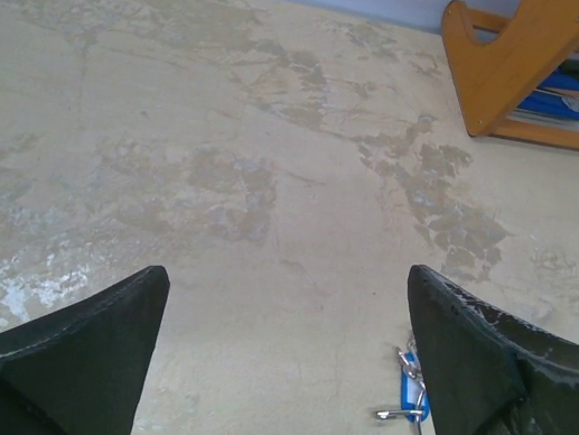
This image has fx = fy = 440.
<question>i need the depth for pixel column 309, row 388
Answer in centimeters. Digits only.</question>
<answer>30.5</answer>
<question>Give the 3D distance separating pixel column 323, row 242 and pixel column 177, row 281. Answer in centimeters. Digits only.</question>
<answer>11.8</answer>
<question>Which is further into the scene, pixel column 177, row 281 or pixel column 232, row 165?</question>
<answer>pixel column 232, row 165</answer>
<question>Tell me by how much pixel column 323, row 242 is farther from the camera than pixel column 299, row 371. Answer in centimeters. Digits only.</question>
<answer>4.9</answer>
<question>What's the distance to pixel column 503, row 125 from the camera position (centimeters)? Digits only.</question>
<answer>44.3</answer>
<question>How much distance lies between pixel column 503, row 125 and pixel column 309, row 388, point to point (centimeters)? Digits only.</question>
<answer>33.1</answer>
